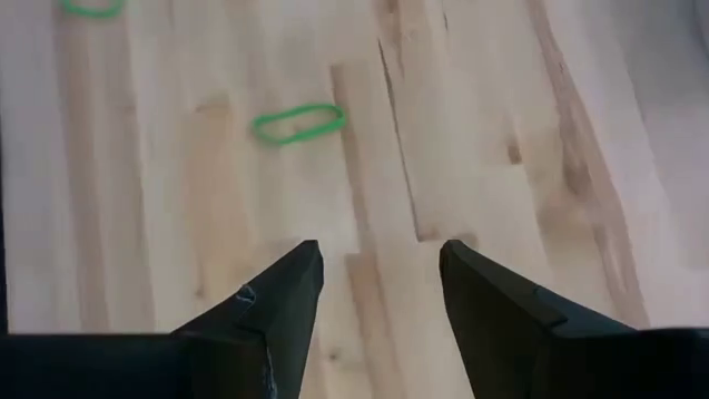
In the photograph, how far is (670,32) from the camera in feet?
0.86

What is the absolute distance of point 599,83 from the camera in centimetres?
26.5

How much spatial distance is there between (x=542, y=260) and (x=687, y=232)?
9.7 cm

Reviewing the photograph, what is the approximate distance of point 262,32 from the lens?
30.8 centimetres

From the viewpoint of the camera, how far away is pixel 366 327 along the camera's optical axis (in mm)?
273

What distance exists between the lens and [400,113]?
0.28 metres

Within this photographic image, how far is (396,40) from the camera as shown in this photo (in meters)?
0.29

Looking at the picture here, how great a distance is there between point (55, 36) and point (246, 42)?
19.5 cm

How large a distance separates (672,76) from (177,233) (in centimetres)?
39.7

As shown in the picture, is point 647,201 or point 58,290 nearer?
point 647,201

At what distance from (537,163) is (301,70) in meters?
0.20

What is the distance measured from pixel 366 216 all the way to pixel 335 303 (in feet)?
0.23

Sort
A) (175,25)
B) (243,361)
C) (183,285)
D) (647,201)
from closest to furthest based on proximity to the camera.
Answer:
(243,361) < (647,201) < (183,285) < (175,25)

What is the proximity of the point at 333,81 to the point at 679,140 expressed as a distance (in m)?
0.26

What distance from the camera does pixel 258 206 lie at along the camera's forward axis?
29.4cm

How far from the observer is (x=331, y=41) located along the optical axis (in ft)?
0.98

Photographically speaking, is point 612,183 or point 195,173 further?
point 195,173

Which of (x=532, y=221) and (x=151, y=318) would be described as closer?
(x=532, y=221)

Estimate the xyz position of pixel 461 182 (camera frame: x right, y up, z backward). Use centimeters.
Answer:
(8.0, 1.3, -27.3)

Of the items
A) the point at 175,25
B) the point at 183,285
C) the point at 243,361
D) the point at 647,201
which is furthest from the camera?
the point at 175,25

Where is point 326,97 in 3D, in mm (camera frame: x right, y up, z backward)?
(-23, 83, -294)

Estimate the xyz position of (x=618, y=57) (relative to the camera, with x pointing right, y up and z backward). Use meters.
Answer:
(0.195, 0.105, -0.265)

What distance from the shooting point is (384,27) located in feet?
0.96
